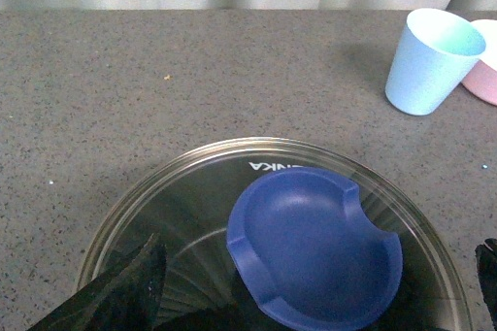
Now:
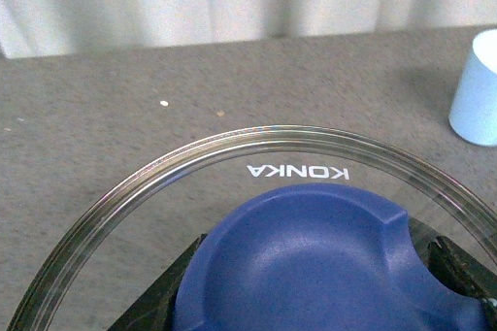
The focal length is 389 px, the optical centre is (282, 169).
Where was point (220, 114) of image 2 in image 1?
[166, 78]
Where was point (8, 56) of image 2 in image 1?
out of view
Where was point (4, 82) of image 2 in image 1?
out of view
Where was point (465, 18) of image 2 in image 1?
[400, 2]
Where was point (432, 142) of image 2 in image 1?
[369, 110]
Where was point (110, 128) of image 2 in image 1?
[48, 87]
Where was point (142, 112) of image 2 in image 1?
[83, 72]
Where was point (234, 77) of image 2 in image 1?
[180, 43]
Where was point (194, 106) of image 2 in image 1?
[139, 69]
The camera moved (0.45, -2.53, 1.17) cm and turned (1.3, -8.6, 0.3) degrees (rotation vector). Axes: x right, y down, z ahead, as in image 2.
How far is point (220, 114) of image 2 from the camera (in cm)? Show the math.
Match in image 1: (166, 78)
Lens distortion: small
Corrected for the turn = (166, 78) rotated by (-1.3, 8.6, -0.3) degrees = (227, 90)
Disparity in y = 90 − 114 = -24 px
Pixels from centre = 90 − 169 = -79 px
Depth = (focal length × move down − pixels from centre × move ahead) / disparity = (389 × (-2.53) − (-79) × 1.17) / (-24) = (-984.17 − (-92.43)) / (-24) = -891.74 / (-24) = 37.2 cm
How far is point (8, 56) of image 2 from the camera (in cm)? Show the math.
Match in image 1: out of view, so can't triangulate
Depth by eye ≈ 40.5 cm
